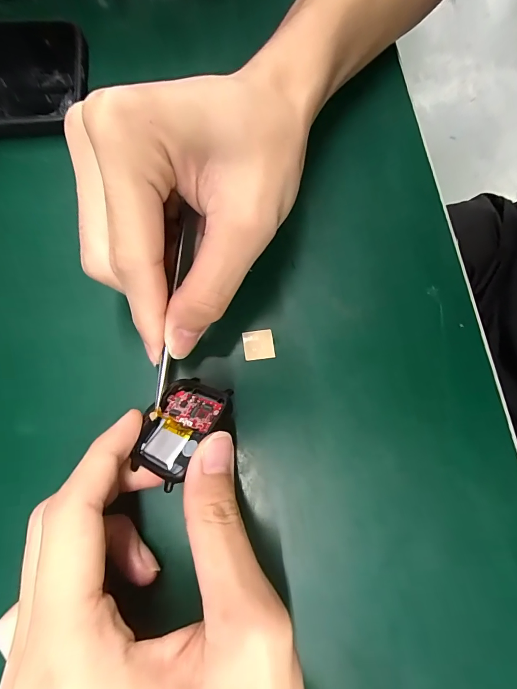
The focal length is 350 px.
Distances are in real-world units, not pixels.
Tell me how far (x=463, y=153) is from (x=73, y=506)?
1296 mm

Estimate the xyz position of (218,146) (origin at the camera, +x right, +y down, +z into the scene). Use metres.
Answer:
(-0.015, -0.075, 0.134)

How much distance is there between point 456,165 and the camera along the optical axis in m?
1.04

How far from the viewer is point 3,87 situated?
0.29 meters

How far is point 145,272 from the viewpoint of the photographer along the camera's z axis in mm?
137

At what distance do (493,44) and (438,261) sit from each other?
1658 mm

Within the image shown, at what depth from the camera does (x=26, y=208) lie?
217mm

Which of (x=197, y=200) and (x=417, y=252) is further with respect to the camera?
(x=417, y=252)

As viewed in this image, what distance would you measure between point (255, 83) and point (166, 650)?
207mm

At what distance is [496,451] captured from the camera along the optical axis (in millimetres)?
175

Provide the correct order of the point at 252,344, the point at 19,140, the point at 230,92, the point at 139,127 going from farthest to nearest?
the point at 19,140 → the point at 252,344 → the point at 230,92 → the point at 139,127

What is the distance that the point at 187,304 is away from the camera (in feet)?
0.48

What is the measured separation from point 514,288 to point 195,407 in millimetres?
354

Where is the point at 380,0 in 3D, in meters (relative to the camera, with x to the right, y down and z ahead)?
(0.066, -0.185, 0.190)

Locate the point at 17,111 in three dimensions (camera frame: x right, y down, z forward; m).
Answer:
(-0.209, -0.202, 0.307)

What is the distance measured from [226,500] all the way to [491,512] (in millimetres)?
127

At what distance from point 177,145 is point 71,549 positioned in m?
0.14

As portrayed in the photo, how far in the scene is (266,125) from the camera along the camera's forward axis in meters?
0.14

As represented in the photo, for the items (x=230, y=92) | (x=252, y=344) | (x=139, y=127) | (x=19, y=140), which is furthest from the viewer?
(x=19, y=140)

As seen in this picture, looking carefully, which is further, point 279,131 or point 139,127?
point 279,131

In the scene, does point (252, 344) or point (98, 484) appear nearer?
point (98, 484)

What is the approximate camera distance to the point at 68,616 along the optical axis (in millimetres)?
98

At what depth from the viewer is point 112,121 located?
0.379 ft
